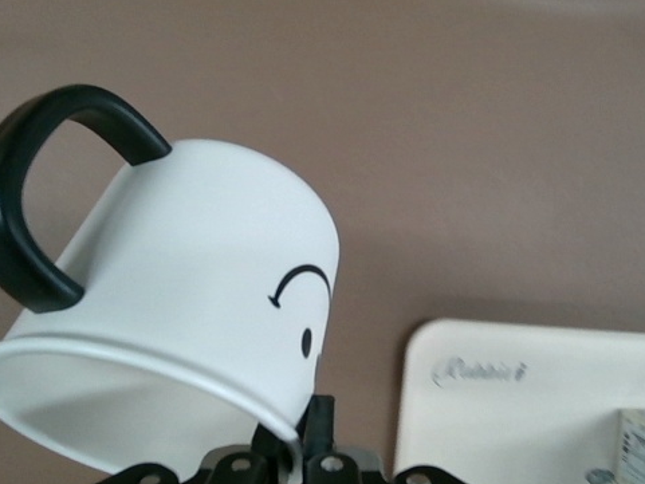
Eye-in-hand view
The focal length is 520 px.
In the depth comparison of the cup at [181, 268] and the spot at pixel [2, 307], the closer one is the cup at [181, 268].
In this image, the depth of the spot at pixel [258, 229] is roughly 14.4 centimeters.
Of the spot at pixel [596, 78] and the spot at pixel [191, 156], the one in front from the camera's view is the spot at pixel [191, 156].
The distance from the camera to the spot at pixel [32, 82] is 42.3 centimeters.
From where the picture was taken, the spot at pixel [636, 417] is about 46.2 centimeters away.
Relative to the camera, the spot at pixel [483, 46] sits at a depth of 46.3 centimeters.
